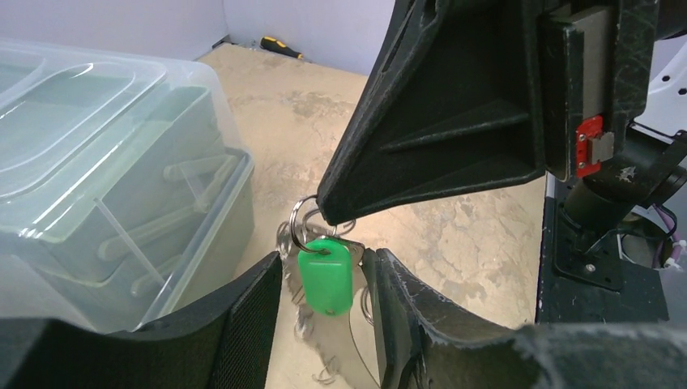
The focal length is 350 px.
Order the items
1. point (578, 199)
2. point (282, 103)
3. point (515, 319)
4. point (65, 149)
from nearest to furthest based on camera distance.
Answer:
1. point (65, 149)
2. point (515, 319)
3. point (578, 199)
4. point (282, 103)

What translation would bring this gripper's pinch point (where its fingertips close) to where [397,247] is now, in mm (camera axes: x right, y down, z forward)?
(66, 36, 270)

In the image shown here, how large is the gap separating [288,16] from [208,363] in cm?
82.6

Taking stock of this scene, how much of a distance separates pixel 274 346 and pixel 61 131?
0.804 feet

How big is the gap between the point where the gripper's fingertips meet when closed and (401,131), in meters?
0.061

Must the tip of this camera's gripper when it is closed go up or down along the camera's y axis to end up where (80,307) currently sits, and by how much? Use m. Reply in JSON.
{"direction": "down", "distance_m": 0.038}

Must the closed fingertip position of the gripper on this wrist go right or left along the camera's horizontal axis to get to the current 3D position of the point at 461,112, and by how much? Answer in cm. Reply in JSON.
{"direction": "right", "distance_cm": 4.6}

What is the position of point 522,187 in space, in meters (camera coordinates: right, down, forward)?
(0.248, -0.014, 0.496)

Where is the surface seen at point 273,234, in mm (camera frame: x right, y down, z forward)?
(-92, 45, 425)

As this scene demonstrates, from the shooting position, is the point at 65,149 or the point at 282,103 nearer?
the point at 65,149

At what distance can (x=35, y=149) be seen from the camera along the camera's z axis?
0.636 feet

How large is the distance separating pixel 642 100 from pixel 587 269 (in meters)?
0.366

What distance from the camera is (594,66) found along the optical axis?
0.299 ft

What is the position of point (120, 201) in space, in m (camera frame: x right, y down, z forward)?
(-0.137, 0.002, 0.206)

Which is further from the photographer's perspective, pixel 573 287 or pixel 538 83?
pixel 573 287

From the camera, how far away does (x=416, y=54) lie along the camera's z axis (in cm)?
10.0

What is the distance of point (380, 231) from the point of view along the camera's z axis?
17.11 inches

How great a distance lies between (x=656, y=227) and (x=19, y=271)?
1.999ft

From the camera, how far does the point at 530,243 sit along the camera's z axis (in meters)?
0.428

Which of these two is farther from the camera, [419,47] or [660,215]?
[660,215]

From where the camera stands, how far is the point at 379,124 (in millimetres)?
116

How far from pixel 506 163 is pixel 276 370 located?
0.945ft

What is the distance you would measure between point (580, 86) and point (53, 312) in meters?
0.274

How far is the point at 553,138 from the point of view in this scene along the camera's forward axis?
107 millimetres

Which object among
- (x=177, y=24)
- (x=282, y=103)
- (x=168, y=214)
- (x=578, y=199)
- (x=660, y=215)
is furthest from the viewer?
(x=177, y=24)

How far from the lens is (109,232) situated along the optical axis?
19.8 centimetres

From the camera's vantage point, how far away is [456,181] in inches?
4.97
